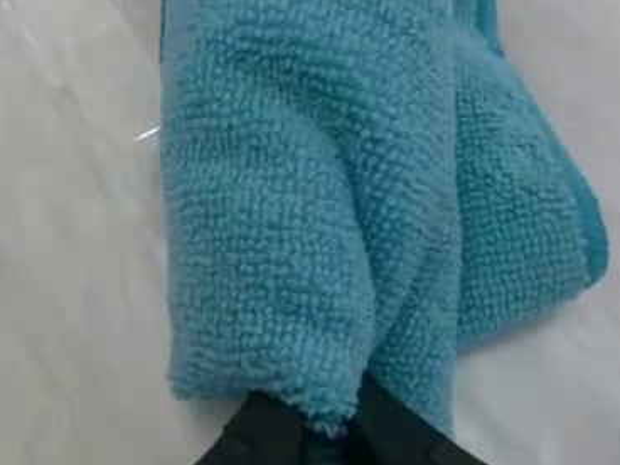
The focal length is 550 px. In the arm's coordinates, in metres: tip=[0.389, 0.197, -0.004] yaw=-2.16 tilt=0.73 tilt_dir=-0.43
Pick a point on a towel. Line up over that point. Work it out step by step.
Towel: at (319, 186)
Going straight down, the gripper lands at: (322, 380)
Offset right in the image ~ 0.002 m
Offset up in the image ~ 0.030 m
Image right, in the arm's axes = (cos(yaw), sin(yaw)) = (cos(-2.16), sin(-2.16)) = (-0.556, -0.831)
Image up, in the arm's axes = (-sin(yaw), cos(yaw)) = (0.831, -0.556)
Move = offset right * image right + offset up * image up = 0.002 * (-0.556, -0.831) + 0.030 * (0.831, -0.556) = (0.024, -0.018) m
Target = tip + move = (0.389, 0.197) + (0.024, -0.018) = (0.413, 0.179) m
Length of the move = sqrt(0.024**2 + (-0.018)**2) = 0.030 m
Already lined up (within 0.02 m)? 0.030 >= 0.02, so no
